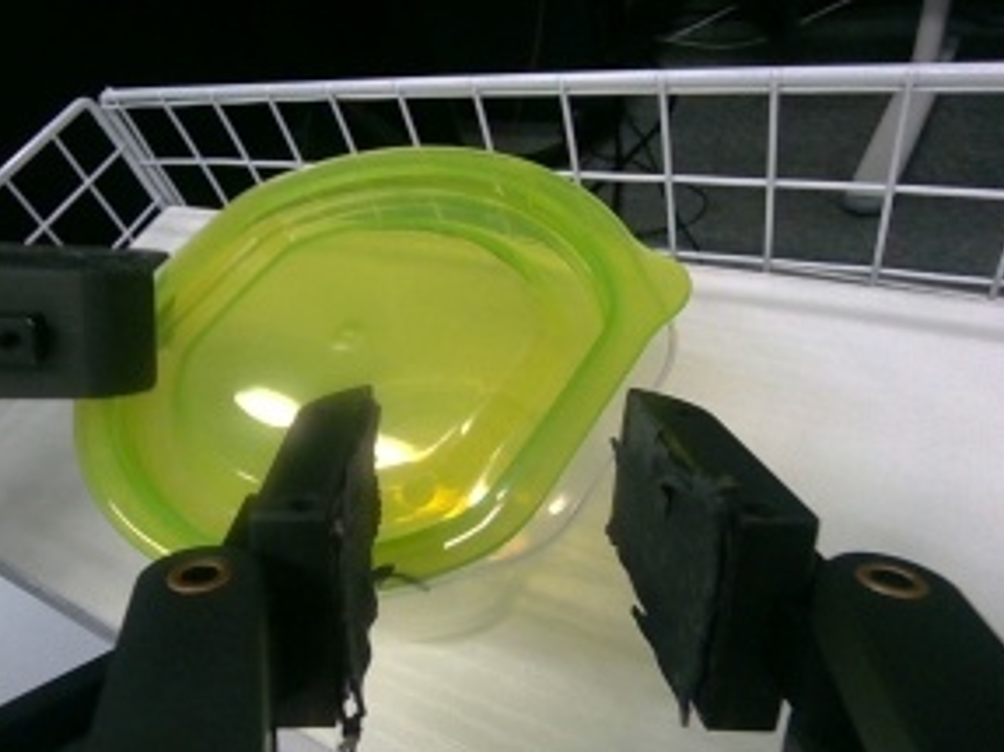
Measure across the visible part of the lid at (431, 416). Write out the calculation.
True size ≈ 10.4 cm
Endpoints: (182, 250), (572, 510)
Size in the image = √((572 - 182)² + (510 - 250)²) = 469 px
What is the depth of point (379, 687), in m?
0.160
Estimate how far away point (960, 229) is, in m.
1.238
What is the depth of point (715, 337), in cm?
19.2
